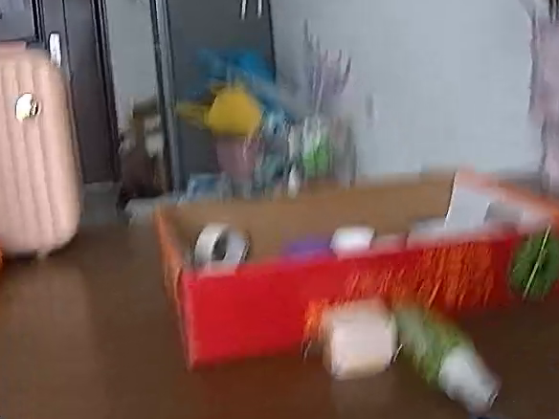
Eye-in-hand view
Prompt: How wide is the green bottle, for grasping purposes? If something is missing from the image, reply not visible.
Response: 1.6 inches

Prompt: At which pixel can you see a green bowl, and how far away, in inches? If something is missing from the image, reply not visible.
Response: not visible

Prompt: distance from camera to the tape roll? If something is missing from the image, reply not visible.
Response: 27.6 inches

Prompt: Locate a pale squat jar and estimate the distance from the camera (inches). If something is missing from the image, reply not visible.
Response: (358,343), 18.5 inches

